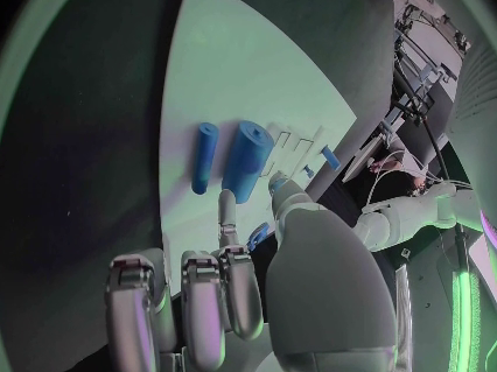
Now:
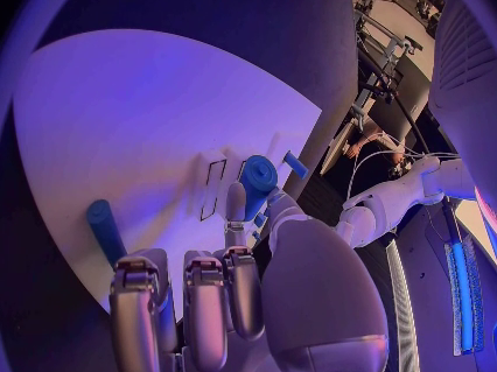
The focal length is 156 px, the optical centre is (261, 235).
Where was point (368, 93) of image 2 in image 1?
[398, 112]
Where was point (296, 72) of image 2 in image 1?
[344, 82]
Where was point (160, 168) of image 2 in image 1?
[249, 120]
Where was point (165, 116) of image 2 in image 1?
[264, 84]
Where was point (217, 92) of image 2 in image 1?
[296, 82]
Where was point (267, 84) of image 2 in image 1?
[324, 86]
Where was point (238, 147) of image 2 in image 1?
[295, 127]
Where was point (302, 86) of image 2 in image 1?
[346, 94]
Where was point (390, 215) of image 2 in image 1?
[404, 228]
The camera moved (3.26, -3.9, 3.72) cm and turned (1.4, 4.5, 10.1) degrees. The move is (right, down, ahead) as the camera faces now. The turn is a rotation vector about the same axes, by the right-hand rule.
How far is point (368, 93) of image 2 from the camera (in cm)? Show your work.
Match in image 1: (398, 112)
Lens distortion: too large to triangulate
Depth: about 87.3 cm
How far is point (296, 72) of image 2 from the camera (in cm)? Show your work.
Match in image 1: (344, 82)
Lens distortion: too large to triangulate
Depth: about 14.1 cm
